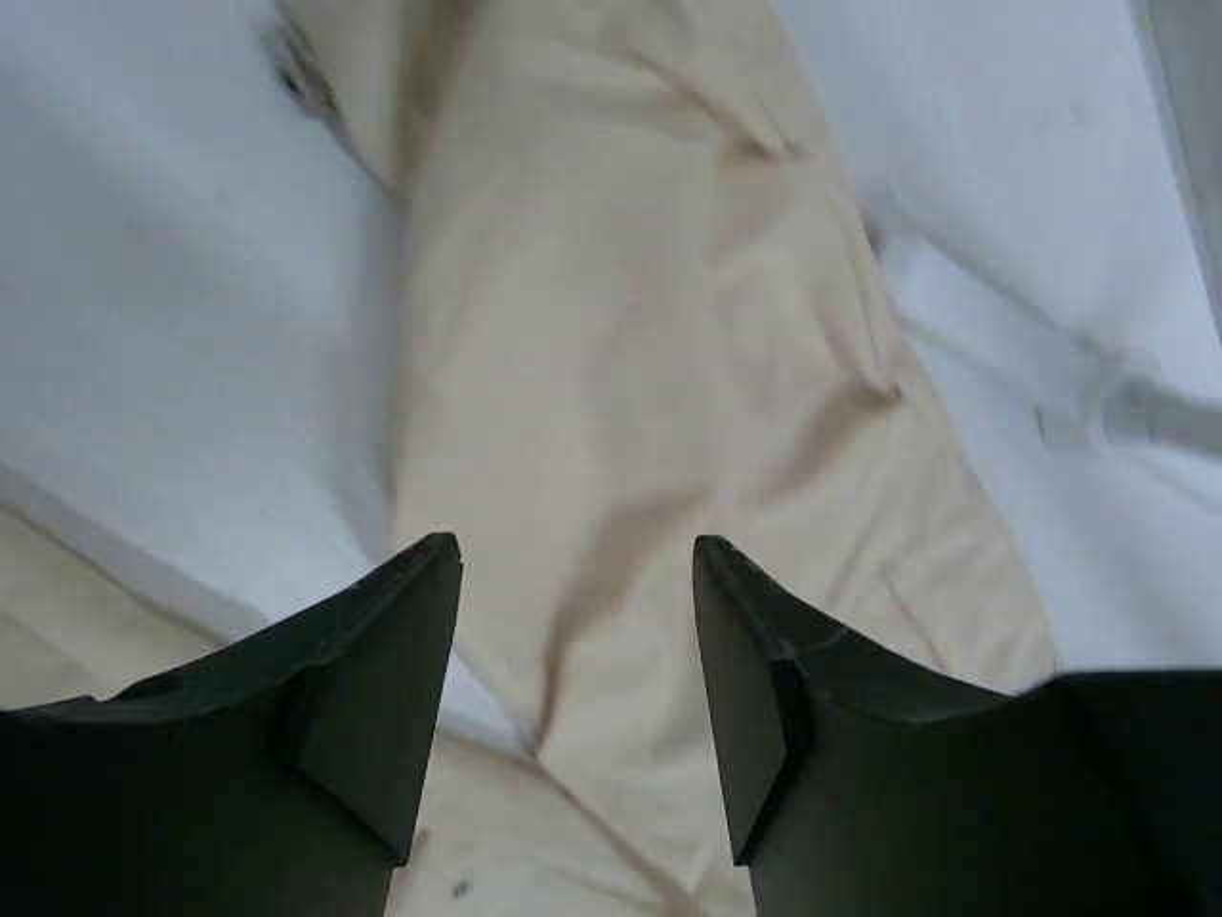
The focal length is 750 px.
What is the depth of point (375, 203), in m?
0.232
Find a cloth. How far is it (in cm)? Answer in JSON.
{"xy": [659, 354], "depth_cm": 28.6}
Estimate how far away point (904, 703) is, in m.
0.065
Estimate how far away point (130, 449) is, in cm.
22.3
